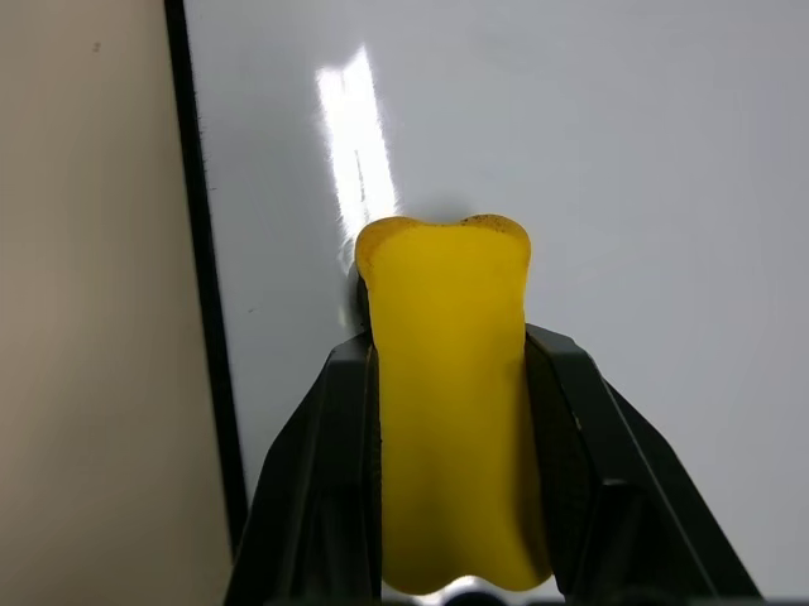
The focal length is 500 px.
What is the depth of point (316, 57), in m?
0.13
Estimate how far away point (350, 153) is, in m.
0.13
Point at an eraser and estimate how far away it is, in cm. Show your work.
Pixel: (445, 291)
Endpoints: (441, 224), (464, 574)
Size in pixels = sqrt((464 - 441)^2 + (574 - 224)^2) = 351 px
Actual size: about 6.0 cm
Distance from the camera = focal length * actual size / size in pixels = 500 * 6.0 / 351 = 8.5 cm
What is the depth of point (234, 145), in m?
0.12
